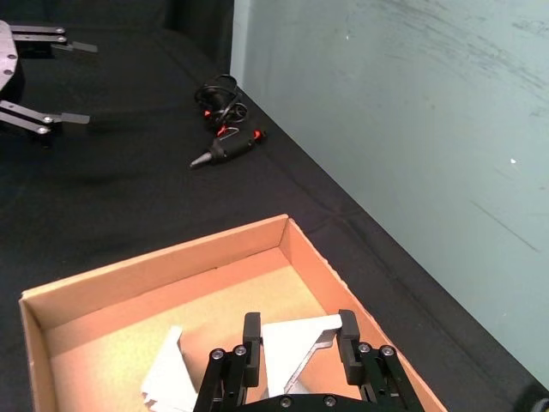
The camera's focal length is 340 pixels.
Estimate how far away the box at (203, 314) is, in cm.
21.8
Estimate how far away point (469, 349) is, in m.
0.290
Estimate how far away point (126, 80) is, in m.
0.498
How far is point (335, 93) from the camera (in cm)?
76.8
